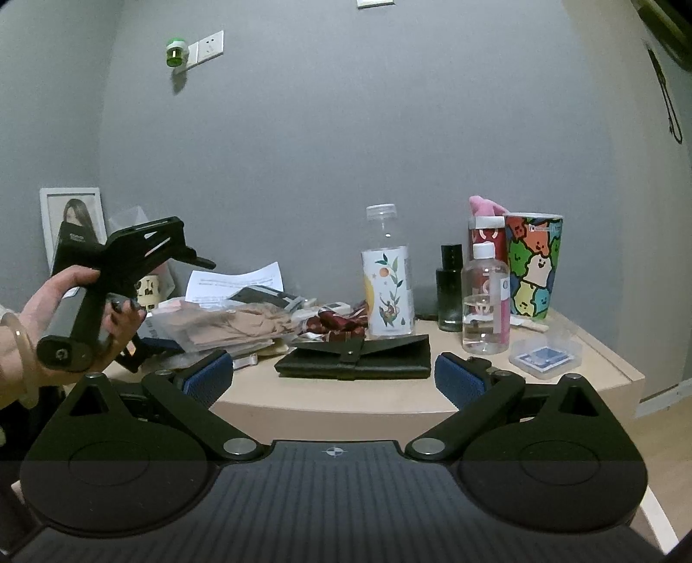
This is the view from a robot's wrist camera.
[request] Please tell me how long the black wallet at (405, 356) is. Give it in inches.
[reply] 6.4 inches
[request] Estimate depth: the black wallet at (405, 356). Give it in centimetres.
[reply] 31.9 centimetres
